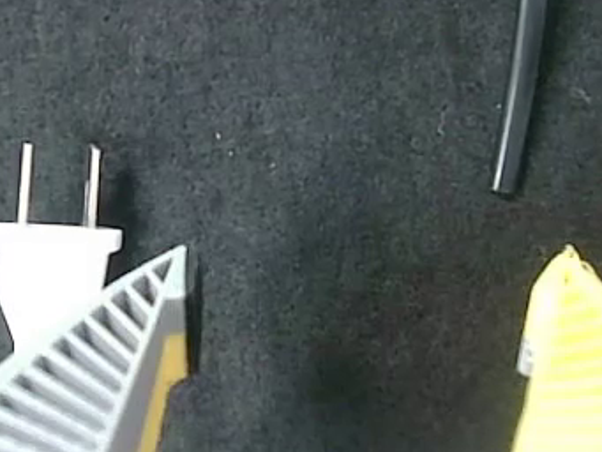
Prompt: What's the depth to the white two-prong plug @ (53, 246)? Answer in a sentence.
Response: The white two-prong plug @ (53, 246) is at a depth of 14.1 centimetres.

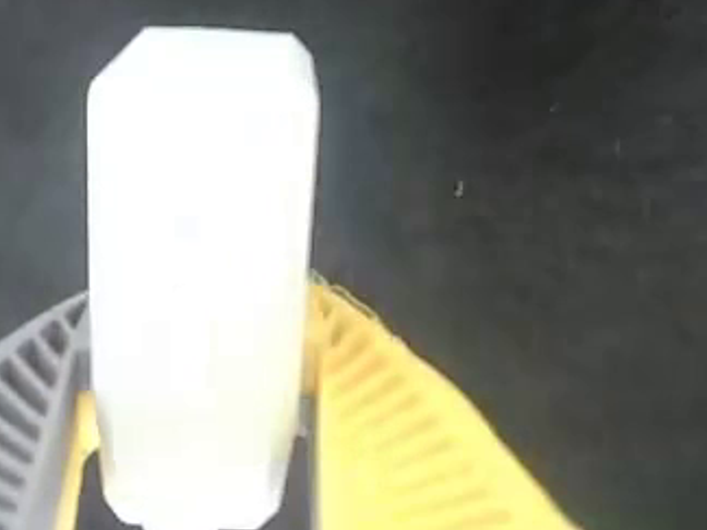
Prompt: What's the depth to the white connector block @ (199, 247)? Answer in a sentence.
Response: The white connector block @ (199, 247) is at a depth of 10.0 centimetres.

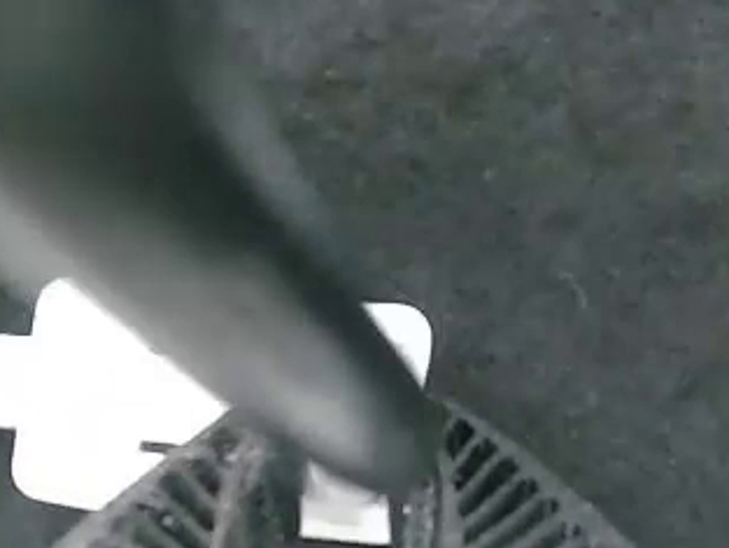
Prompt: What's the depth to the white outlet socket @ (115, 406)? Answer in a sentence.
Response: The white outlet socket @ (115, 406) is at a depth of 13.4 centimetres.

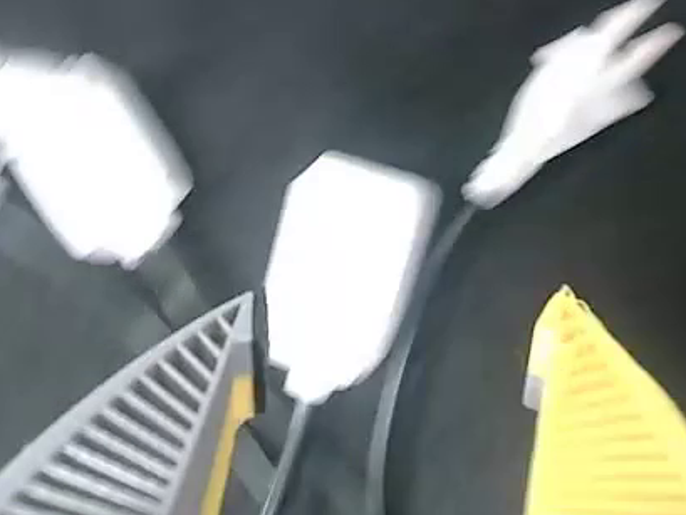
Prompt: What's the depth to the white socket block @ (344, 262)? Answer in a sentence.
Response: The white socket block @ (344, 262) is at a depth of 19.9 centimetres.

